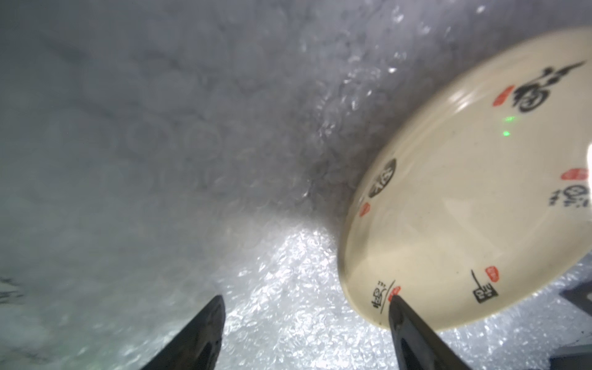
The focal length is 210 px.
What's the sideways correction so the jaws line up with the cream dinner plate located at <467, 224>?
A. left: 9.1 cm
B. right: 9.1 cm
B
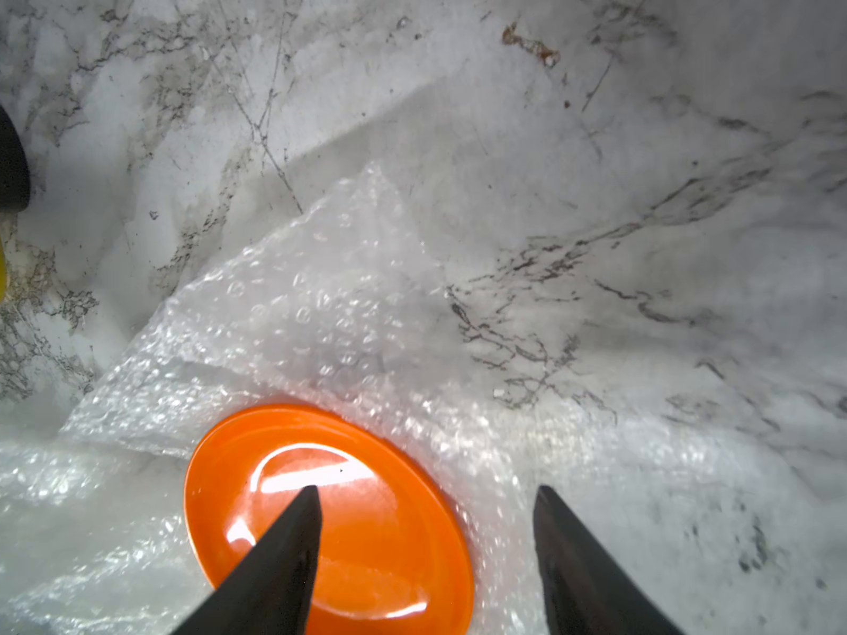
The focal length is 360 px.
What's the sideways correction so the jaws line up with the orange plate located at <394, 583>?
left: 1.9 cm
